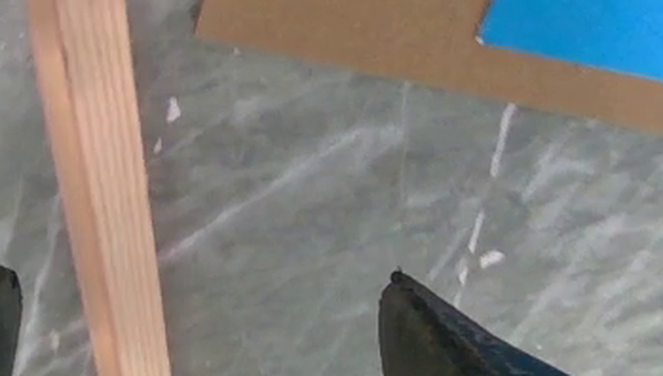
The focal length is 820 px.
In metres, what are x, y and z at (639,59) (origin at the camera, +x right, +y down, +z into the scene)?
(0.087, -0.037, 0.247)

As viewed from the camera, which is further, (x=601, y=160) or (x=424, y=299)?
(x=601, y=160)

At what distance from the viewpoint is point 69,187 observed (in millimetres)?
203

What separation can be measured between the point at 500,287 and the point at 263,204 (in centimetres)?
10.4

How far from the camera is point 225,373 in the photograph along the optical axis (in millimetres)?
270

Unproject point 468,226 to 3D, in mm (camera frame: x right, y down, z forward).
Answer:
(43, 12, 271)

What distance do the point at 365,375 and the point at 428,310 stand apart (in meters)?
0.184

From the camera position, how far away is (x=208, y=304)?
0.819 ft

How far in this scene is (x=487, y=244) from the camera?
27.9cm

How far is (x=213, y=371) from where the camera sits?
0.877ft

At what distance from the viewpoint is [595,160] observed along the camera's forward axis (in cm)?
27.4

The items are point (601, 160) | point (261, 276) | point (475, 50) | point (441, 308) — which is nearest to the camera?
point (441, 308)

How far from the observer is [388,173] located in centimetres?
24.5

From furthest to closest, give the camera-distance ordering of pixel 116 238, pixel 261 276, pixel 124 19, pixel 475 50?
1. pixel 261 276
2. pixel 475 50
3. pixel 116 238
4. pixel 124 19

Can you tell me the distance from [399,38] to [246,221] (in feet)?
0.220

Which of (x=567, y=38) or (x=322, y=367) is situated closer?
(x=567, y=38)

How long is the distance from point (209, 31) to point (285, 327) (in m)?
0.111

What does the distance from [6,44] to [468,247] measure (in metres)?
0.162

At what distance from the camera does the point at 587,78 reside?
0.246m

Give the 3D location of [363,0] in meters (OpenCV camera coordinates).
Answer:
(0.007, -0.046, 0.203)

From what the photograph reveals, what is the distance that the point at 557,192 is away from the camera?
27.6 centimetres

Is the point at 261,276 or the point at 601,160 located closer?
the point at 261,276

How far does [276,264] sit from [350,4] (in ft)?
0.281
